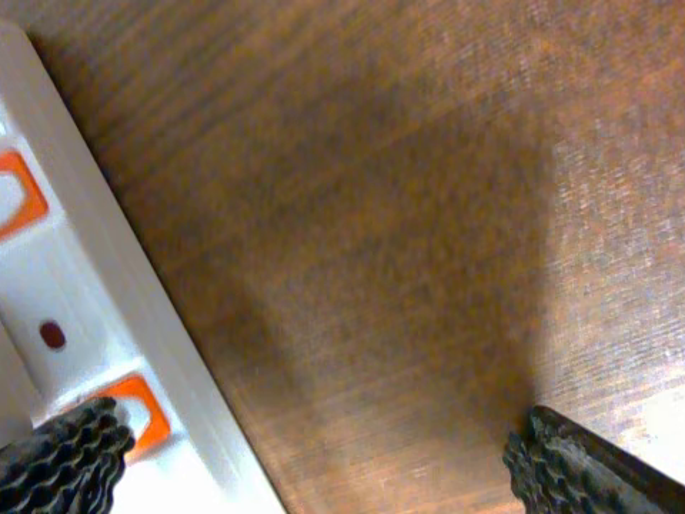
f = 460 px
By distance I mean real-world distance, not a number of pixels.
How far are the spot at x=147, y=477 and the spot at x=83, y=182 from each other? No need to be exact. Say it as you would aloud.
seven centimetres
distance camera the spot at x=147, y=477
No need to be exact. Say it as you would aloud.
ten centimetres
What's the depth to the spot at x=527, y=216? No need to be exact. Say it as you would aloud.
nine centimetres
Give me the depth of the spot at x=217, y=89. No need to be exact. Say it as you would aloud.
ten centimetres
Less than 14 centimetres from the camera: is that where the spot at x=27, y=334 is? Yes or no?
yes
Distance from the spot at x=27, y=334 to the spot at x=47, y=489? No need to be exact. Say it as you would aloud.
four centimetres
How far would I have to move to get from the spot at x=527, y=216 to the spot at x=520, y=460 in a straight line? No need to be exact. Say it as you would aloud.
five centimetres
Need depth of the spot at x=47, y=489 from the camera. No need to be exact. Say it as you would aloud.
seven centimetres
